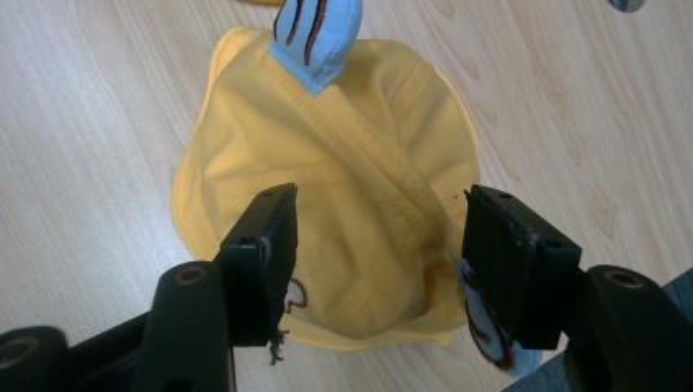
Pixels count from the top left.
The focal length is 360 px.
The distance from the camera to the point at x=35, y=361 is 5.0 centimetres.
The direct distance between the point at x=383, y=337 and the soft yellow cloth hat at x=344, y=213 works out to 14.9 centimetres.
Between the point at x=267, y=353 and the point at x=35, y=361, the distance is 19.9 centimetres.
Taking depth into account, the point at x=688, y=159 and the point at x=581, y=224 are 12.7 centimetres apart.
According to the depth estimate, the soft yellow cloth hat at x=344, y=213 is 11.6 centimetres from the camera.
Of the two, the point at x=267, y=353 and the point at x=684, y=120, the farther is the point at x=684, y=120.
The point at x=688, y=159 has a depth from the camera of 31.2 centimetres.
